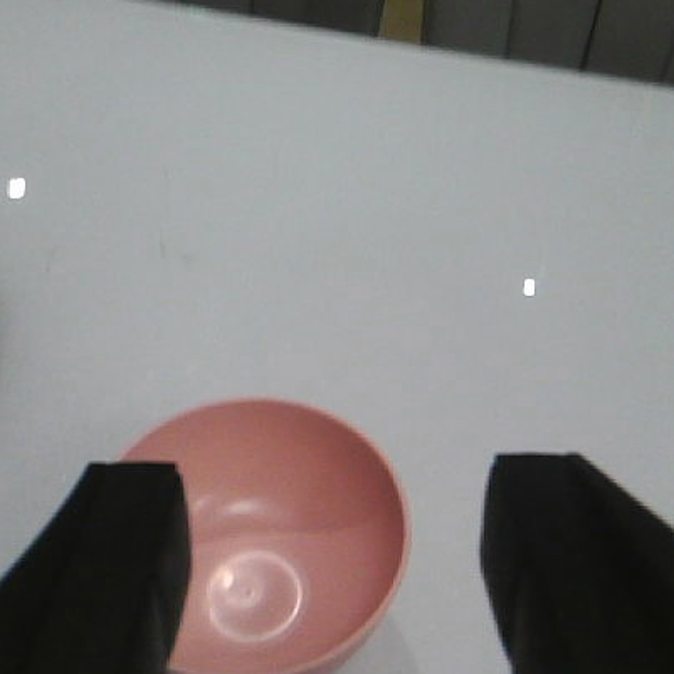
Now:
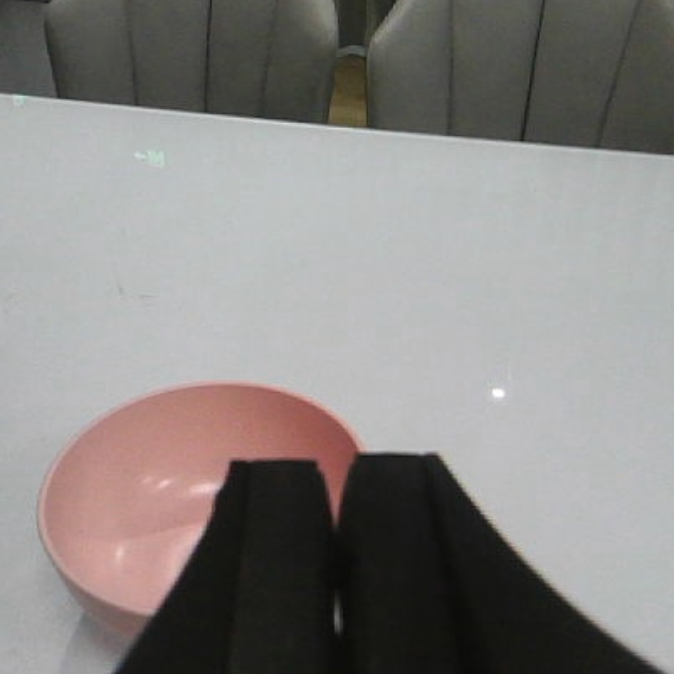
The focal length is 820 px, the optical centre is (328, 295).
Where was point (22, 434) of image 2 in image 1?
[65, 418]
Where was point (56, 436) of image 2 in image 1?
[98, 422]
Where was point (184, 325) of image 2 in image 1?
[225, 294]
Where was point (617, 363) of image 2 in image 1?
[670, 366]
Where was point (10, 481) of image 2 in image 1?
[54, 473]
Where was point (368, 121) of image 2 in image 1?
[424, 25]
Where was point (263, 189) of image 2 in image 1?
[310, 123]
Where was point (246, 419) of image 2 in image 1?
[285, 435]
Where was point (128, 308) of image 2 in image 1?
[169, 270]
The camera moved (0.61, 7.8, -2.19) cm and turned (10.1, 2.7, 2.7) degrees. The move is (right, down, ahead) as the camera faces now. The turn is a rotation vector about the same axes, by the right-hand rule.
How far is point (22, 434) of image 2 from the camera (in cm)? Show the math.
Same point in image 1: (65, 418)
Lens distortion: small
Corrected for the turn = (65, 418) rotated by (-10.1, -2.7, -2.7) degrees = (19, 589)
Shift in y = 589 - 434 = 155 px
Pixels from centre = 589 - 295 = 294 px
Depth = (focal length * move down - pixels from centre * move ahead) / shift = (820 * 7.8 - 294 * (-2.19)) / 155 = (6396 - (-643.86)) / 155 = 7039.86 / 155 = 45.4 cm
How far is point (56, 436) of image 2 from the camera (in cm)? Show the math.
Same point in image 1: (98, 422)
Lens distortion: small
Corrected for the turn = (98, 422) rotated by (-10.1, -2.7, -2.7) degrees = (54, 591)
Shift in y = 591 - 436 = 155 px
Pixels from centre = 591 - 295 = 296 px
Depth = (focal length * move down - pixels from centre * move ahead) / shift = (820 * 7.8 - 296 * (-2.19)) / 155 = (6396 - (-648.24)) / 155 = 7044.24 / 155 = 45.4 cm
